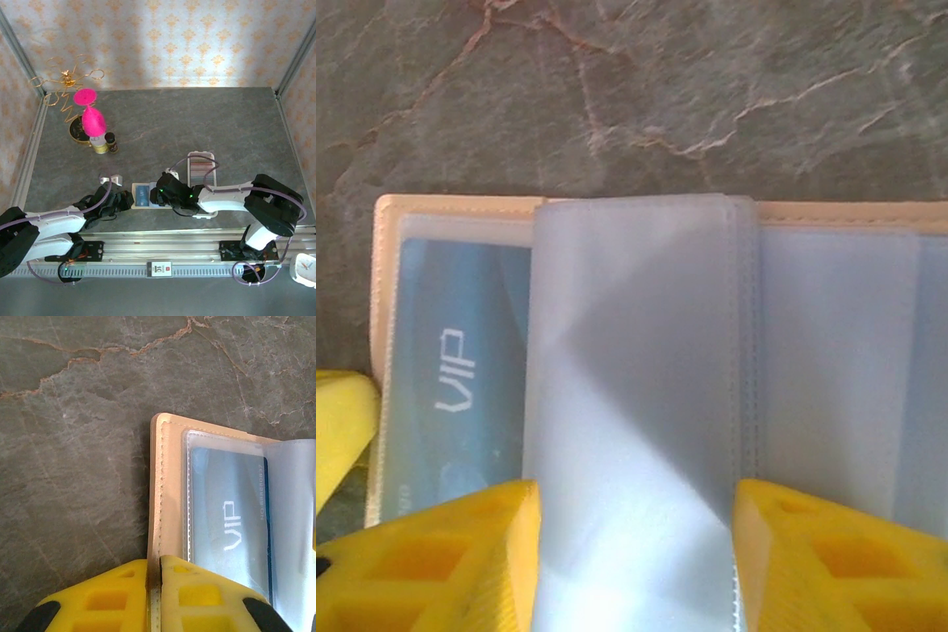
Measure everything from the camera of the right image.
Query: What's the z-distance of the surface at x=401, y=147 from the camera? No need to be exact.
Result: Maybe 15cm.
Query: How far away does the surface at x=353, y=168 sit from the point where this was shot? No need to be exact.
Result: 17cm.
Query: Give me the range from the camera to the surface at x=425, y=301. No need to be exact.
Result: Roughly 13cm from the viewpoint.
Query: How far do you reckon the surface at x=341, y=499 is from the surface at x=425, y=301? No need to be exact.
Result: Somewhere around 8cm.
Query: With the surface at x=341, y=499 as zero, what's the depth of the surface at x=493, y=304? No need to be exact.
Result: Approximately -5cm.
